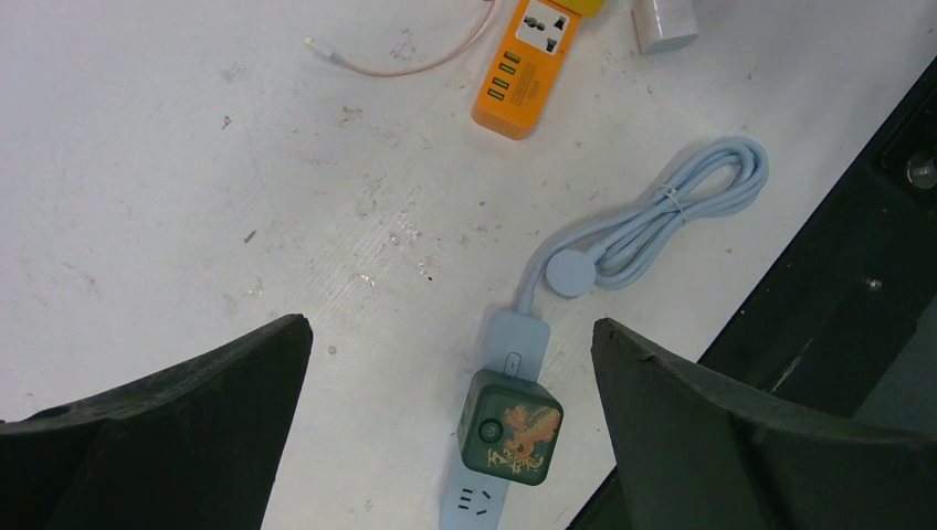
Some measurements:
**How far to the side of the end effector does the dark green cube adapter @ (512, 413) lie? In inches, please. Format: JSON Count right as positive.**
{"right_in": 1.3}

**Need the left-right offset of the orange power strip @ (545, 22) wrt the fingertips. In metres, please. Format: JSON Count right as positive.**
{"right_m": 0.062}

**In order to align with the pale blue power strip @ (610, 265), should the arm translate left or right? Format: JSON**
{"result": "right"}

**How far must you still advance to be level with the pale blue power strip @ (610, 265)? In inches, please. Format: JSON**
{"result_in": 6.2}

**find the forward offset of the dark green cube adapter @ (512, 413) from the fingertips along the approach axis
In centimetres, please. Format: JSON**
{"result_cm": 4.0}

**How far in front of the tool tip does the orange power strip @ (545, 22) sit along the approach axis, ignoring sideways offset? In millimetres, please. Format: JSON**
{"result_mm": 291}

